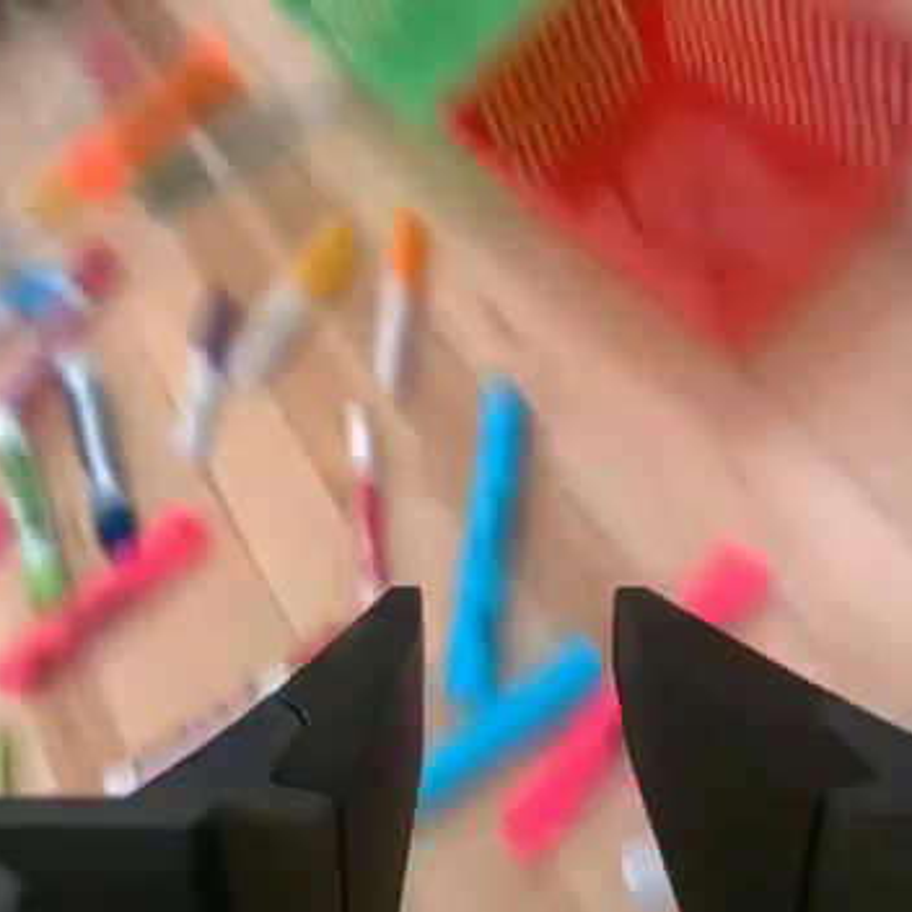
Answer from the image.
> Which side of the blue marker at <501, 423>, right or left as the camera sees it, would you poke so that it slides farther from the pink marker at <167, 553>?
Left.
> Which direction, right or left, in the camera's frame, would you tell someone to slide the gripper so it sits level with the pink marker at <167, 553> side to side?
Left.
